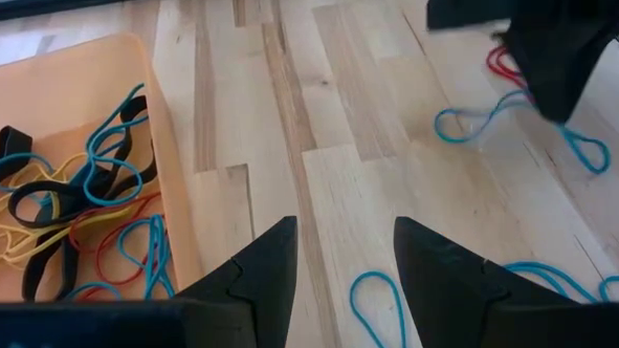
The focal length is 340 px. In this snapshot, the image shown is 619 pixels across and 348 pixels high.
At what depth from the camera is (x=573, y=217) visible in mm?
225

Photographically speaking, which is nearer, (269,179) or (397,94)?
(269,179)

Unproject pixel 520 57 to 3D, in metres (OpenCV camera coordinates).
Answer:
(0.145, -0.080, 0.228)

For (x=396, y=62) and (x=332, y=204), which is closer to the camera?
(x=332, y=204)

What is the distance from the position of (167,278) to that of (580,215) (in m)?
0.281

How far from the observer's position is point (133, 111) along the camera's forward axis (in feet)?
0.961

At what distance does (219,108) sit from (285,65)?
78 millimetres

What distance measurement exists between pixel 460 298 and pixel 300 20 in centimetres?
36.0

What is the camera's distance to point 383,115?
287 millimetres

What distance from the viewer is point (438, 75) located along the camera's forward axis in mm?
308

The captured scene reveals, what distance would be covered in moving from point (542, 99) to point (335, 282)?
0.625 feet

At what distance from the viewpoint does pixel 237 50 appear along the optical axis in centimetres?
34.8

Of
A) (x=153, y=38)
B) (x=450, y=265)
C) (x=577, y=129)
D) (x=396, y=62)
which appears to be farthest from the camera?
(x=153, y=38)

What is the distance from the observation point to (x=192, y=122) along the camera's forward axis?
0.983 feet

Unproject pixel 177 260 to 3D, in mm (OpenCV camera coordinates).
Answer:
(-63, 41, 163)

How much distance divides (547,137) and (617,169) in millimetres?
50

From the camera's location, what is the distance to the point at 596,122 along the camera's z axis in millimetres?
266

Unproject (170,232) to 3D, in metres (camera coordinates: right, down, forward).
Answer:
(-0.069, 0.029, 0.169)

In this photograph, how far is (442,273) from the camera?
7.3 centimetres

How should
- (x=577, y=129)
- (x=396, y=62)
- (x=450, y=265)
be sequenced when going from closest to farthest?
(x=450, y=265) → (x=577, y=129) → (x=396, y=62)

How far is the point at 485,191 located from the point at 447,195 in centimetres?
2.8

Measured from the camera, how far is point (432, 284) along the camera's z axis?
7.8 centimetres
